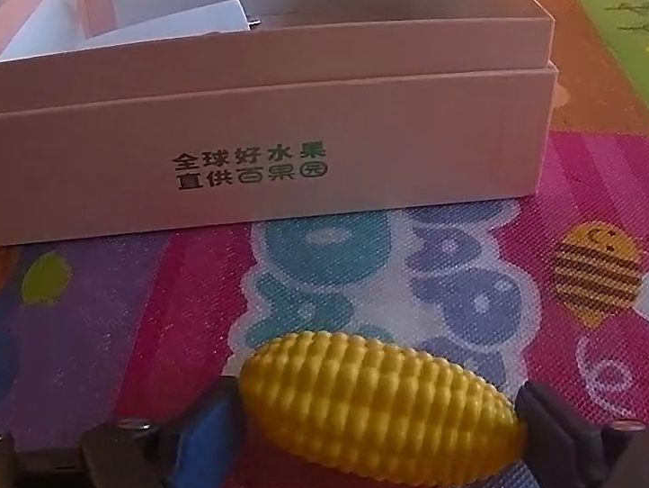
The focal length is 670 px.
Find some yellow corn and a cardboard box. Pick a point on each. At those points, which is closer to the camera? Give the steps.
Yellow corn: pixel (367, 407), depth ≈ 12.2 cm
Cardboard box: pixel (392, 74), depth ≈ 20.0 cm
Comparison: 12.2 < 20.0
Answer: yellow corn
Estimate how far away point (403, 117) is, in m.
0.208
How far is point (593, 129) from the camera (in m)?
0.281
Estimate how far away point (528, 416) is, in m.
0.123
